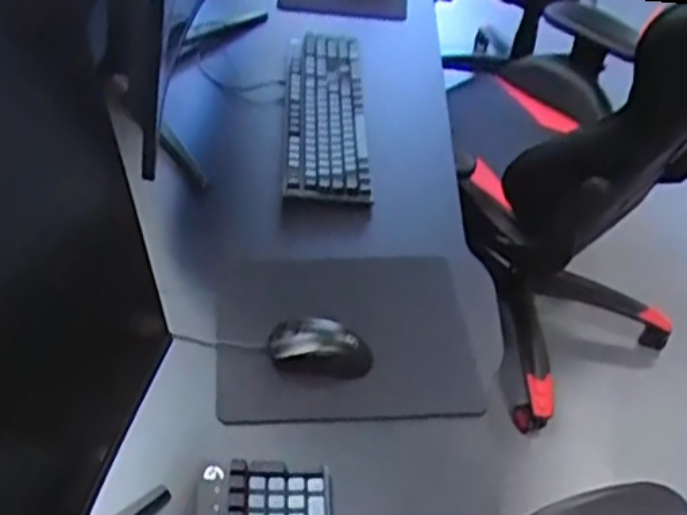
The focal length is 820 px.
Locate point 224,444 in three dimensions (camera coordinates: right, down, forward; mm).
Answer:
(-129, 202, 882)

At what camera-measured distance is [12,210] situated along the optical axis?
0.91 m

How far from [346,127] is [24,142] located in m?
0.53

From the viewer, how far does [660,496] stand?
0.99 metres

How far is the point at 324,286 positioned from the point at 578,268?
99.0 cm

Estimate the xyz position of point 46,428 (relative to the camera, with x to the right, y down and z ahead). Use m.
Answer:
(-0.346, 0.199, 0.944)

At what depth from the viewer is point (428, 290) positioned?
1170 millimetres

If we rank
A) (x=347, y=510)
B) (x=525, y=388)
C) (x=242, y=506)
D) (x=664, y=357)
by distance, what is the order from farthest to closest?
1. (x=664, y=357)
2. (x=525, y=388)
3. (x=347, y=510)
4. (x=242, y=506)

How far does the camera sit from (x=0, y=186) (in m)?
0.91

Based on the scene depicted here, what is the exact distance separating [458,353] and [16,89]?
2.446 feet

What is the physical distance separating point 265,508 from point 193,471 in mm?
92

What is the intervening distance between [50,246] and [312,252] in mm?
388

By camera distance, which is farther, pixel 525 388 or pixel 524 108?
pixel 524 108

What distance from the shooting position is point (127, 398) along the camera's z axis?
0.91 metres

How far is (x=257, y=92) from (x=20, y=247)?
0.55 metres

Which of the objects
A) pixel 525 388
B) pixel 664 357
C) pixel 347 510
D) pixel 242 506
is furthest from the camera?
pixel 664 357

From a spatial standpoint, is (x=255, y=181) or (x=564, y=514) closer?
(x=564, y=514)

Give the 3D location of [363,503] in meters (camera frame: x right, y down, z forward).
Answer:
(0.022, 0.274, 0.910)

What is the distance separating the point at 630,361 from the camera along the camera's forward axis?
2.15 meters

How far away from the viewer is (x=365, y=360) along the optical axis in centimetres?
97.1

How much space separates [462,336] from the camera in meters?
1.25

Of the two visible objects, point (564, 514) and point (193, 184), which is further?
point (193, 184)

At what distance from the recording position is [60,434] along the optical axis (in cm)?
94.4
